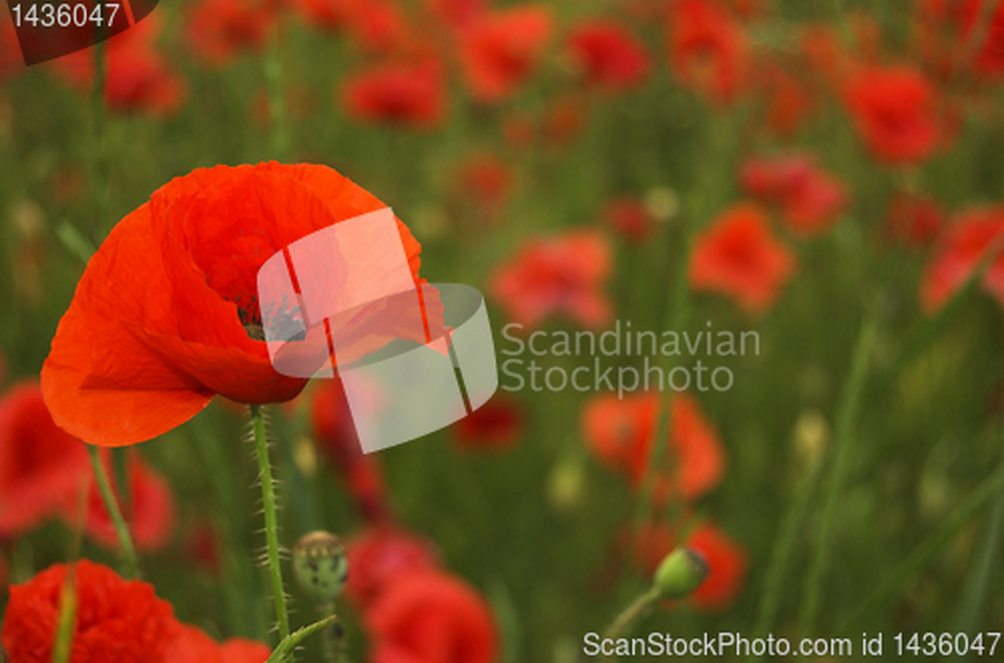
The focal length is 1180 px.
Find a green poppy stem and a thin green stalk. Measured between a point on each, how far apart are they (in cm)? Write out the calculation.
Green poppy stem: pixel (270, 521), depth ≈ 22.2 cm
Thin green stalk: pixel (838, 473), depth ≈ 39.2 cm
Offset across the image ≈ 15.5 cm
Depth offset = 39.2 - 22.2 = 17.0 cm
Total distance = sqrt(offset across the image^2 + depth offset^2) = sqrt(15.5^2 + 17.0^2) = 23.0 cm
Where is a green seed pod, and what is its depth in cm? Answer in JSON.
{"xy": [320, 565], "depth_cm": 25.9}
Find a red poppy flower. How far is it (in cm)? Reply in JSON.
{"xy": [187, 300], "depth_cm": 22.7}
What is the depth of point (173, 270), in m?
0.228
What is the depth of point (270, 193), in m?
0.235
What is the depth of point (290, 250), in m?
0.239
